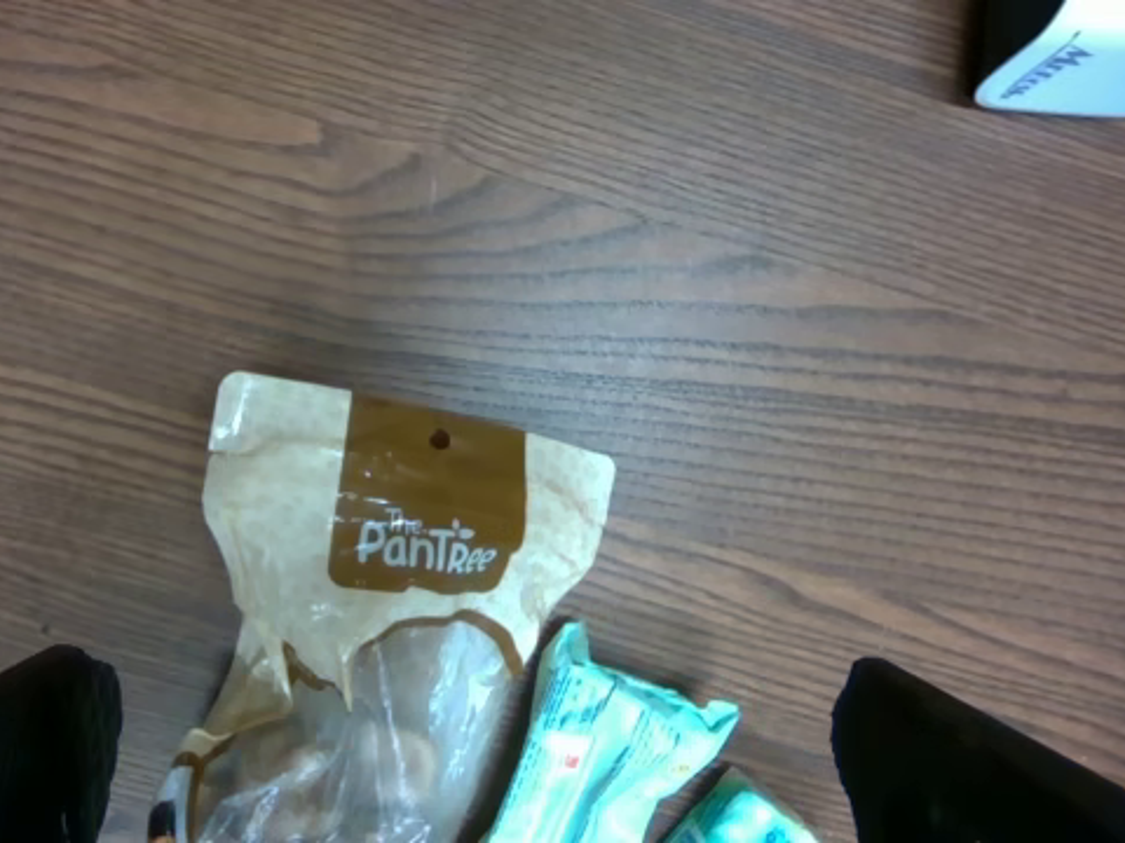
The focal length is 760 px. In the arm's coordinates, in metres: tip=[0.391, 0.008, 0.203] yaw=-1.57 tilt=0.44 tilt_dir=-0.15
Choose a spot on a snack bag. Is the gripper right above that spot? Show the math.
Snack bag: pixel (406, 518)
Where the gripper would land: (429, 516)
Error right in the picture ≈ -0.008 m
Error up in the picture ≈ -0.001 m
Picture right, in the arm's axes = (cos(yaw), sin(yaw)) = (cos(-1.57), sin(-1.57)) = (0.001, -1.000)
Picture up, in the arm's axes = (-sin(yaw), cos(yaw)) = (1.000, 0.001)
Move = error right · picture right + error up · picture up = -0.008 · (0.001, -1.000) + (-0.001) · (1.000, 0.001) = (-0.001, 0.008) m
Goal = tip + move = (0.391, 0.008) + (-0.001, 0.008) = (0.390, 0.016) m
Length of the move = √((-0.001)² + 0.008²) = 0.008 m
Lined up (within 0.02 m)? 0.008 < 0.02, so yes
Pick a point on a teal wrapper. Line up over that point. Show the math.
Teal wrapper: pixel (624, 738)
Where the gripper would land: (429, 516)
Error right in the picture ≈ 0.072 m
Error up in the picture ≈ -0.084 m
Picture right, in the arm's axes = (cos(yaw), sin(yaw)) = (cos(-1.57), sin(-1.57)) = (0.001, -1.000)
Picture up, in the arm's axes = (-sin(yaw), cos(yaw)) = (1.000, 0.001)
Move = error right · picture right + error up · picture up = 0.072 · (0.001, -1.000) + (-0.084) · (1.000, 0.001) = (-0.084, -0.072) m
Goal = tip + move = (0.391, 0.008) + (-0.084, -0.072) = (0.307, -0.064) m
Length of the move = √((-0.084)² + (-0.072)²) = 0.111 m
Lined up before moving (within 0.02 m)? 0.111 ≥ 0.02, so no
